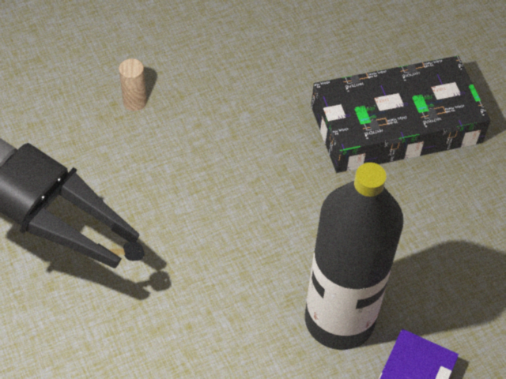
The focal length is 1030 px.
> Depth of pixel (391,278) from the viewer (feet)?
around 4.3 feet
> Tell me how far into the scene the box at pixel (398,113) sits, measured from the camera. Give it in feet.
around 4.6 feet
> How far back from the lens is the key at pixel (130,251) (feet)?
around 3.9 feet
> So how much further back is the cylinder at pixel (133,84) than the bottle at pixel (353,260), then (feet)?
around 1.1 feet
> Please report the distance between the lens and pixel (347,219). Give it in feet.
around 3.4 feet
